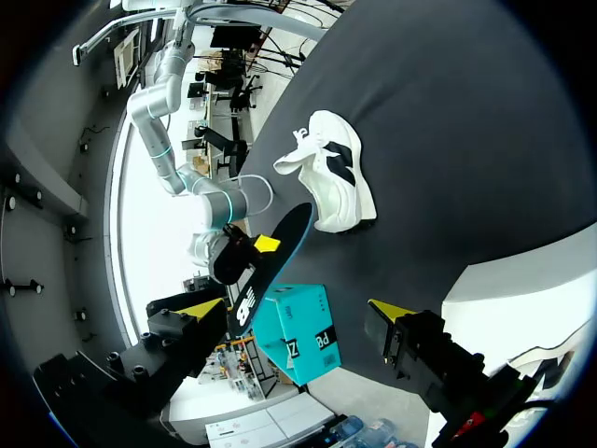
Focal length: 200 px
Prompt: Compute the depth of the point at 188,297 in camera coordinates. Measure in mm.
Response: approximately 1966 millimetres

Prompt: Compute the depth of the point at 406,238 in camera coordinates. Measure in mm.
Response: approximately 318 millimetres

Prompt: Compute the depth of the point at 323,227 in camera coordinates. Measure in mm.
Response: approximately 352 millimetres

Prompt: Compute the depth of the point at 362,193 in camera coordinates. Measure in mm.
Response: approximately 363 millimetres

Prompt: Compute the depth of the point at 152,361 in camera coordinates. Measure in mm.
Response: approximately 40 millimetres

